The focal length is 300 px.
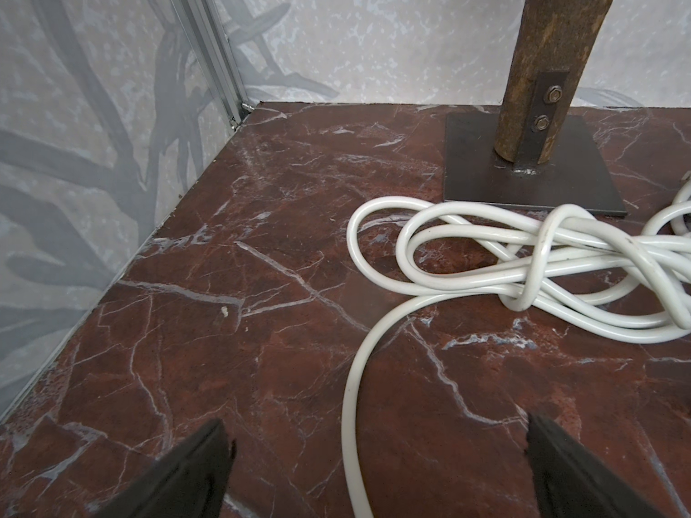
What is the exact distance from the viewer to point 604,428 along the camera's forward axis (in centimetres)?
14.0

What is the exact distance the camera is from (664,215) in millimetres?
169

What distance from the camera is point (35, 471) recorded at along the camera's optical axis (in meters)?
0.17

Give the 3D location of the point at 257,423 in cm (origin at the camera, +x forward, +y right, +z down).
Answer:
(17.1, -4.7, 8.4)

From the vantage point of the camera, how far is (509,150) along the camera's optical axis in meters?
0.26

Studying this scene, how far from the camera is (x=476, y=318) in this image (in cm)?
18.8

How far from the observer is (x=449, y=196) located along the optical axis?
254 mm

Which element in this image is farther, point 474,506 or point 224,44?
point 224,44

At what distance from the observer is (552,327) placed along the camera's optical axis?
17.6 cm

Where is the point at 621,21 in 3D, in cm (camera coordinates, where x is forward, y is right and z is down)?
(29.1, 28.9, -23.2)

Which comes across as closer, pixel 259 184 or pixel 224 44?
pixel 259 184

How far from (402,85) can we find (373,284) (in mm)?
293

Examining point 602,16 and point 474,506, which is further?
point 602,16

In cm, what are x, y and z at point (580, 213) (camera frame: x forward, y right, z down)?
(15.3, 12.8, -2.3)

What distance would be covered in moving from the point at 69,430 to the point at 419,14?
1.459 ft

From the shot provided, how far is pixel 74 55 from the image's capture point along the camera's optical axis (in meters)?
0.28

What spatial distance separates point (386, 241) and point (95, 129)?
282 mm

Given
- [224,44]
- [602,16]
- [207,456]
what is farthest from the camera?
[224,44]

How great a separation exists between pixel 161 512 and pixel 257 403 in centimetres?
10.8

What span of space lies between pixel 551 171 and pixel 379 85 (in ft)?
0.80

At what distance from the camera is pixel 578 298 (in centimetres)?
17.2

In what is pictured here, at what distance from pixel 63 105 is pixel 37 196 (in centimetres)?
7.4

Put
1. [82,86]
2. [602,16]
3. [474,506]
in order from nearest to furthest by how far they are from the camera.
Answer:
[474,506] < [602,16] < [82,86]
